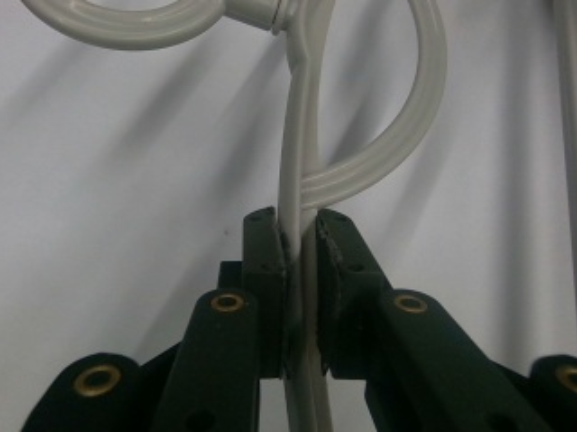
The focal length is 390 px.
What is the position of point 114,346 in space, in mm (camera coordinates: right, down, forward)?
(-59, 44, 128)

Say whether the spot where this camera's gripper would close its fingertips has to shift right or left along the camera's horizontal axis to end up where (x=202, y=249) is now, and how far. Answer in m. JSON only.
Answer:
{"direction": "left", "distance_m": 0.033}

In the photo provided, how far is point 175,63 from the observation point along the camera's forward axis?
173 mm

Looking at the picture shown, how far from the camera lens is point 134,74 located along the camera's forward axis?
171 mm

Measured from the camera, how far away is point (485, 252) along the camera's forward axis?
0.468 ft

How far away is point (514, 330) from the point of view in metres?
0.13

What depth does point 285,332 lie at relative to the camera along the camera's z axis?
0.271 ft

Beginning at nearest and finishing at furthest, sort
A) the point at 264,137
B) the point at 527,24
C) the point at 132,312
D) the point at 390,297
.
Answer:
the point at 390,297
the point at 132,312
the point at 264,137
the point at 527,24

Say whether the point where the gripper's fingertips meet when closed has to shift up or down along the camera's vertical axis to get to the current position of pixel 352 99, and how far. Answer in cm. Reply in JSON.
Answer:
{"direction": "up", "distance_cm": 5.6}

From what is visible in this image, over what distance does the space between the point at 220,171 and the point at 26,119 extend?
92mm

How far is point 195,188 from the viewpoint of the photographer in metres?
0.15

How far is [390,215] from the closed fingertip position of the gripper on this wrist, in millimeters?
50

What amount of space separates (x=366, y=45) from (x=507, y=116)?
0.07 m

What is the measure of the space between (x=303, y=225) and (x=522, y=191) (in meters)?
0.10

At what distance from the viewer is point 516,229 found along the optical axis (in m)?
0.15

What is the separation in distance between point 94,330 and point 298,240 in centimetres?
8.4

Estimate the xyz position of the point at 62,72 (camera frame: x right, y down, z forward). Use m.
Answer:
(-0.104, -0.066, 0.172)

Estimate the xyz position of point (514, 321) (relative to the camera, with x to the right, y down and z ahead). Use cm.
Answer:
(7.4, 3.5, 13.4)

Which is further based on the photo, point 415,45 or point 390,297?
point 415,45

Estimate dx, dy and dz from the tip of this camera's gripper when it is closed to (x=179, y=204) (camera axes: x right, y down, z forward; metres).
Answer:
(-0.043, -0.012, 0.034)

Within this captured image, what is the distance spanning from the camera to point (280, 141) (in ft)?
0.52

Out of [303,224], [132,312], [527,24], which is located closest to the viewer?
[303,224]

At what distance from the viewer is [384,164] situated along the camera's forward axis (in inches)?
4.25

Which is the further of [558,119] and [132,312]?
[558,119]

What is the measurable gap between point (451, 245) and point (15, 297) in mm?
158

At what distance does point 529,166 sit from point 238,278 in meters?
0.13

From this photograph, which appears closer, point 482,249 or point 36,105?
point 482,249
